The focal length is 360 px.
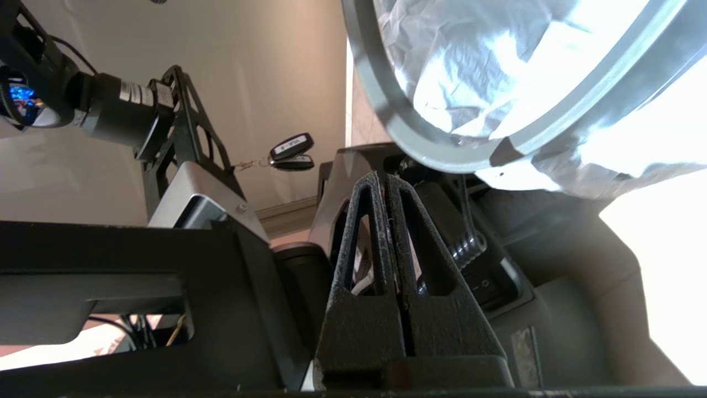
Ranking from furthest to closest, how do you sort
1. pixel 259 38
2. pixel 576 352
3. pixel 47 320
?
pixel 259 38 > pixel 576 352 > pixel 47 320

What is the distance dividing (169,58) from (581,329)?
1097 mm

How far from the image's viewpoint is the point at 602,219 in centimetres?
42.6

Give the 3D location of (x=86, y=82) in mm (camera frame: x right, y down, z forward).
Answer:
(-329, -146, 436)

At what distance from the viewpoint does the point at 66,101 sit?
0.422m

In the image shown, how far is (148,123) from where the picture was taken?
0.474 metres

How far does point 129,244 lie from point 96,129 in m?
0.250

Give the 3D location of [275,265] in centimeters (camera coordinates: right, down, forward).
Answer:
(-8.3, 6.8, 37.4)

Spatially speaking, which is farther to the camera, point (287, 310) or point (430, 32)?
point (287, 310)

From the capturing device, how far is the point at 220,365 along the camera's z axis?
0.892 feet

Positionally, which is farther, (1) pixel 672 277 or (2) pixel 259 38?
(2) pixel 259 38

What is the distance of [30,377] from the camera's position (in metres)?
0.202

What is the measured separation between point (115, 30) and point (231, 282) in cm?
89.7

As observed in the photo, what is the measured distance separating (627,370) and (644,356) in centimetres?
3.5

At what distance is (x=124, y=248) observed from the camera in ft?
0.925

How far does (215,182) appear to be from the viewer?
408mm

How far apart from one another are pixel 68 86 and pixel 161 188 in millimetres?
155

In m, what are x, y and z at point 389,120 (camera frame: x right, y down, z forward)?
(0.026, -0.060, 0.268)

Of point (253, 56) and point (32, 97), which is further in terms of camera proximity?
point (253, 56)

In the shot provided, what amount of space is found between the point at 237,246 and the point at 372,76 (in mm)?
208

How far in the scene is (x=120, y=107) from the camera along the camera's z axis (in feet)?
1.486

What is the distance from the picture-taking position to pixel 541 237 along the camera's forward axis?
439mm

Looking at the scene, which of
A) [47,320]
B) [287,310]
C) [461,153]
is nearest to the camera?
[461,153]
